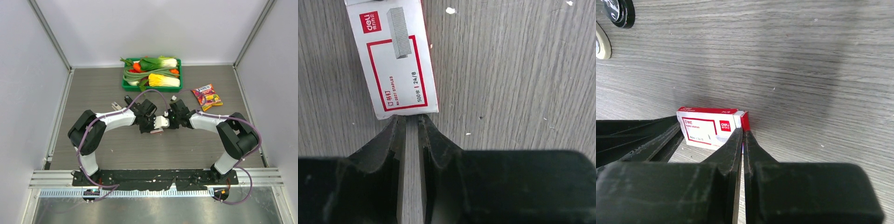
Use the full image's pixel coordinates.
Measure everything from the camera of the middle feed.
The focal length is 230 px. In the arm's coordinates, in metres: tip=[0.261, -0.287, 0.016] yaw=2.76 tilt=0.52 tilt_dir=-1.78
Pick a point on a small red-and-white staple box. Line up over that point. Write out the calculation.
Small red-and-white staple box: pixel (395, 47)
Where the gripper would land: (411, 115)
Offset right in the picture ≈ -0.007 m
Offset up in the picture ≈ 0.047 m
Picture right, in the arm's axes = (cos(yaw), sin(yaw)) = (cos(2.76), sin(2.76)) = (-0.928, 0.372)
Picture up, in the arm's axes = (-sin(yaw), cos(yaw)) = (-0.372, -0.928)
Move = offset right × picture right + offset up × picture up = -0.007 × (-0.928, 0.372) + 0.047 × (-0.372, -0.928) = (-0.011, -0.046) m
Target = tip + move = (0.261, -0.287) + (-0.011, -0.046) = (0.250, -0.333) m
Length of the move = √((-0.011)² + (-0.046)²) = 0.047 m
Lined up before the move (within 0.02 m)? 0.047 ≥ 0.02, so no
